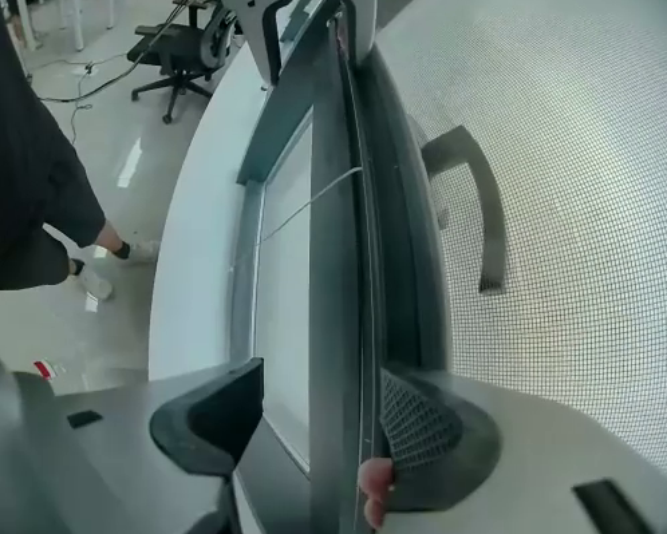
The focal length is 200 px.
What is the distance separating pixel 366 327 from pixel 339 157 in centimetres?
11.3

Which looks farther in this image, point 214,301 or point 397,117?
point 214,301

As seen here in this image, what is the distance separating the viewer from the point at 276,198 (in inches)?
26.96

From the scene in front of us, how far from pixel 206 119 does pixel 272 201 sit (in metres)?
0.57

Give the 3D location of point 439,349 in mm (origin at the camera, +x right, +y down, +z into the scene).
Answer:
(54, 42, 93)

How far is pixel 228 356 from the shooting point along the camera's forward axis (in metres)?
0.67

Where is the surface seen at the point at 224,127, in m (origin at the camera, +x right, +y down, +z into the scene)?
(-0.502, -0.656, 0.753)

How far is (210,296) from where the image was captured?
2.215 ft

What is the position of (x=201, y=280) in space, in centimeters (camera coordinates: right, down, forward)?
(-49.0, 5.2, 66.3)

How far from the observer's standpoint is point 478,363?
5.20 inches

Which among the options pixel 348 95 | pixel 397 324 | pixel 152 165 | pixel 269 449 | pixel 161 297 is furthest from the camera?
pixel 152 165

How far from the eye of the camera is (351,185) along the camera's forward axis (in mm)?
122

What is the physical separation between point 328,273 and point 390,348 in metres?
0.06

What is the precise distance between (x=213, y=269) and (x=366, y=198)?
0.75m

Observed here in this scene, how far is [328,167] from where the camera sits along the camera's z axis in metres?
0.14

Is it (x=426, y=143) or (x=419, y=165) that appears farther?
(x=426, y=143)

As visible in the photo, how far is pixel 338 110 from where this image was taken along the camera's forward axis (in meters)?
0.14

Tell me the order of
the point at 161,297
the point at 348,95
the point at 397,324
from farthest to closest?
the point at 161,297
the point at 348,95
the point at 397,324

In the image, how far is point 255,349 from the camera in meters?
0.70

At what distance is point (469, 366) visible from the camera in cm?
13.6

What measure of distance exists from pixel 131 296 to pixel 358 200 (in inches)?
47.54

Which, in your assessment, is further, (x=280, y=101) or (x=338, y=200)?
(x=280, y=101)
